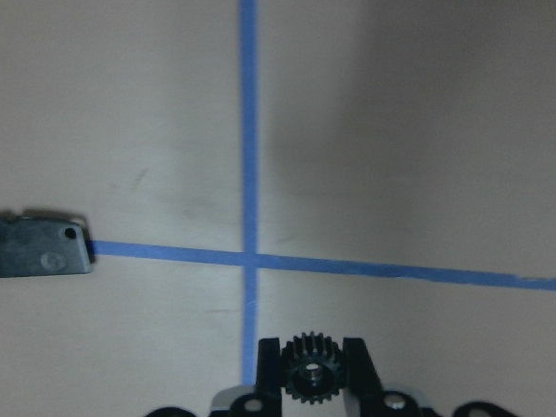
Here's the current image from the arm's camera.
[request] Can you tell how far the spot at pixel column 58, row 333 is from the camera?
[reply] 12.4 in
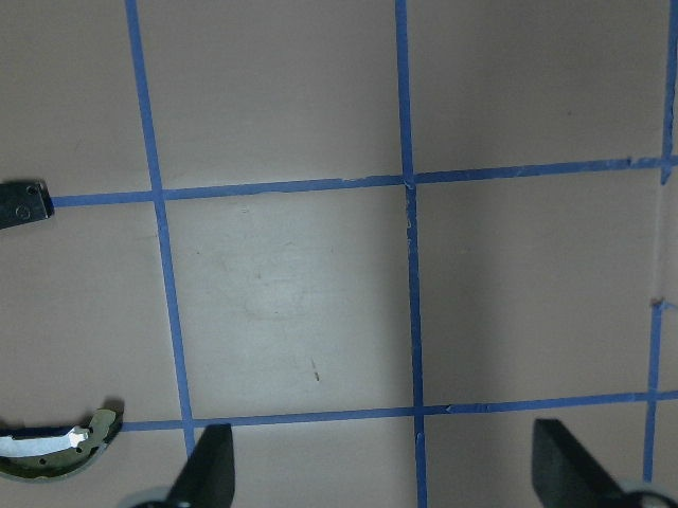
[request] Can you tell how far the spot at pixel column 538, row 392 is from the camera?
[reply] 19.9 in
